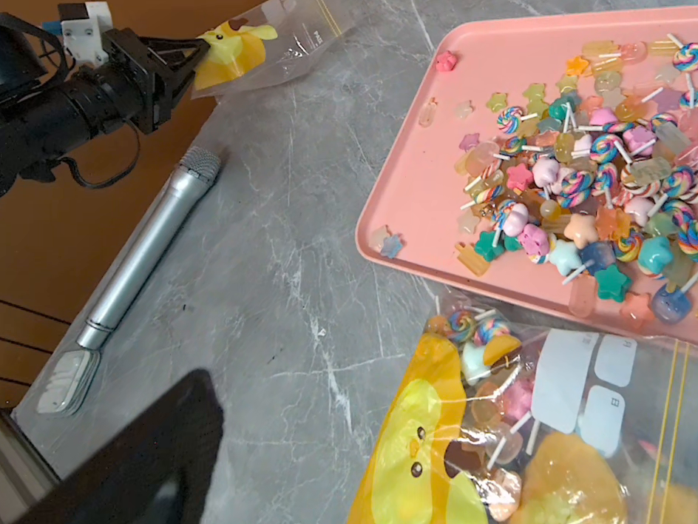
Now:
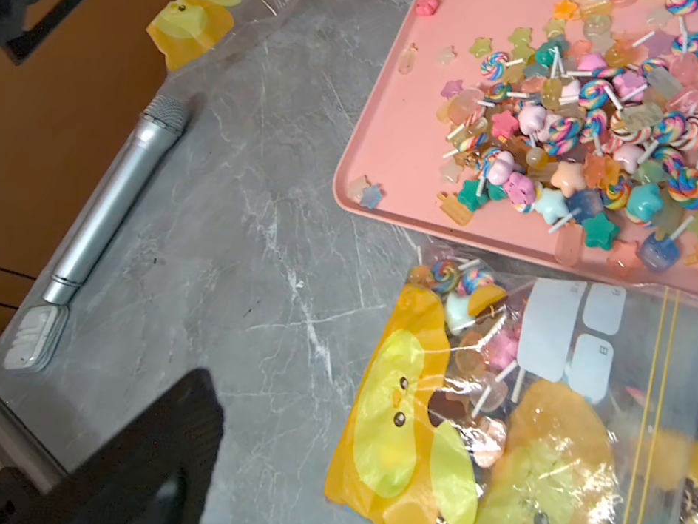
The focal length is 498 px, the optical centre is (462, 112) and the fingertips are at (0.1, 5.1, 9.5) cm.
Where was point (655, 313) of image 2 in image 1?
[666, 366]
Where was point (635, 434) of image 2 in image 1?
[647, 489]
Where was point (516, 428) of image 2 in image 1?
[530, 481]
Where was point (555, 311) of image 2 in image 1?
[568, 362]
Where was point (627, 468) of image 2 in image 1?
[640, 523]
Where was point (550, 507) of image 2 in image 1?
out of view
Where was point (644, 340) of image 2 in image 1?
[655, 392]
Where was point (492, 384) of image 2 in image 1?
[506, 435]
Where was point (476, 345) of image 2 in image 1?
[491, 395]
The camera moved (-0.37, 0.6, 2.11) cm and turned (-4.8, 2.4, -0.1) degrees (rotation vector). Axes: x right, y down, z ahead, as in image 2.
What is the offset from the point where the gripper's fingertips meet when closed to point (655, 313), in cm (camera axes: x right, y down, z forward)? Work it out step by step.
In image 1: (666, 366)
Lens distortion: small
With the camera's turn undone = (666, 366) rotated by (4.8, -2.4, 0.1) degrees = (635, 312)
Parallax in x = 635 - 655 = -20 px
Pixels from centre = 635 - 462 = 173 px
Depth = (focal length * move right - pixels from centre * move ahead) / parallax = (498 * (-0.37) - 173 * 2.11) / (-20) = (-184.26 - 365.03) / (-20) = -549.29 / (-20) = 27.5 cm
Right of the camera: about 10.6 cm
Down from the camera: about 10.3 cm
Offset = (right, down, depth) - fingertips = (10.6, 10.3, 27.5) - (0.1, 5.1, 9.5) = (10.5, 5.2, 18.0) cm
Between the fingers? no
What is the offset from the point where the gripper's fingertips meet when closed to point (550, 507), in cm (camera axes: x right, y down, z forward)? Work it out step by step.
In image 1: out of view, so can't triangulate
Depth: about 24.5 cm
Right of the camera: about 4.3 cm
Down from the camera: about 18.1 cm
Offset = (right, down, depth) - fingertips = (4.3, 18.1, 24.5) - (0.1, 5.1, 9.5) = (4.2, 13.0, 15.0) cm
Between the fingers? no
